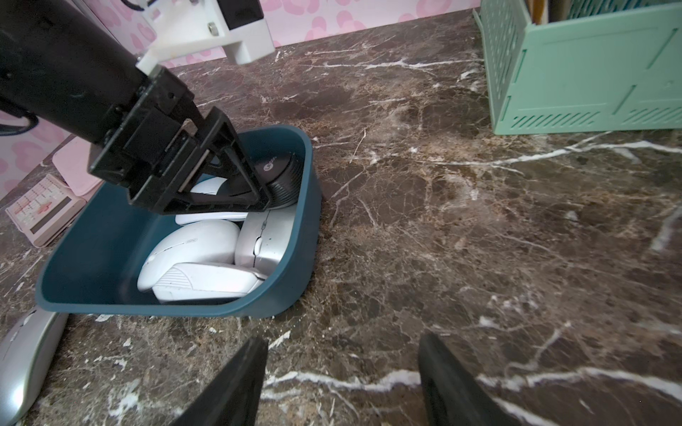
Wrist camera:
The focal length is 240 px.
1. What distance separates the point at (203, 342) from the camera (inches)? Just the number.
8.2
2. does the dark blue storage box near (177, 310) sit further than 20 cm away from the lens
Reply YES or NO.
NO
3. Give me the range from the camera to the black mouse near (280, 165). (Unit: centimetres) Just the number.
21.1
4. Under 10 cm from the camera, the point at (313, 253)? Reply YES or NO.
NO
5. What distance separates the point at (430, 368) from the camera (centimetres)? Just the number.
8.3
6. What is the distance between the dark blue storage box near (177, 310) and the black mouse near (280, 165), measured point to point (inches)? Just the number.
4.9
